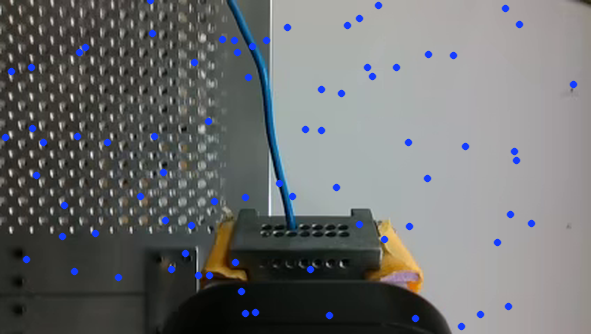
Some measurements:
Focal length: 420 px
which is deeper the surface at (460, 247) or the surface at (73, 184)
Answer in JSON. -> {"answer": "surface at (460, 247)"}
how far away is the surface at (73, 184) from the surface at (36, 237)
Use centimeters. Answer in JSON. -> {"answer_cm": 6.6}
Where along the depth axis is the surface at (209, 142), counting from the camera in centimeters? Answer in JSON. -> {"answer_cm": 45.2}
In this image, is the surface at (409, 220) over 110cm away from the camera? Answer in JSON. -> {"answer": false}
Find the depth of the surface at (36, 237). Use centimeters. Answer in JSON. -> {"answer_cm": 43.5}
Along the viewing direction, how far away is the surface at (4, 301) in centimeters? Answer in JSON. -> {"answer_cm": 43.3}
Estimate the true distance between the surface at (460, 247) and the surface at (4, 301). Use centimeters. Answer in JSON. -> {"answer_cm": 50.6}
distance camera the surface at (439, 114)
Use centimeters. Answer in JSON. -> {"answer_cm": 48.9}
